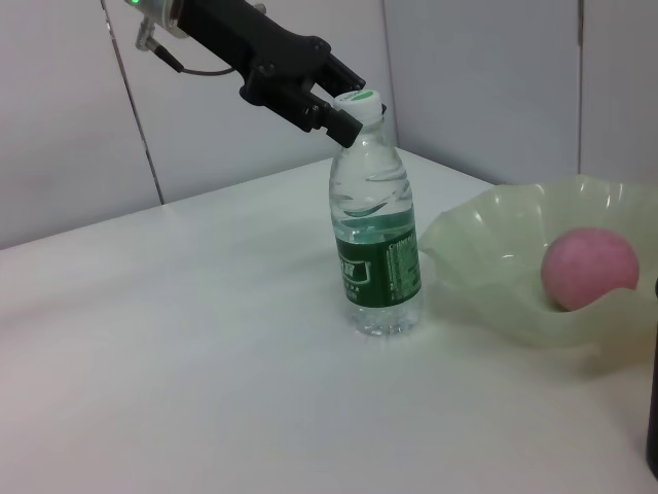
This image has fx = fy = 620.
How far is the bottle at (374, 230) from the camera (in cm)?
46.5
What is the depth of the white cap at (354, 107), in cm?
40.9
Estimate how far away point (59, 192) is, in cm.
79.5
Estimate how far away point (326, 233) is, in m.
0.676
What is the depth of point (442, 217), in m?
0.529
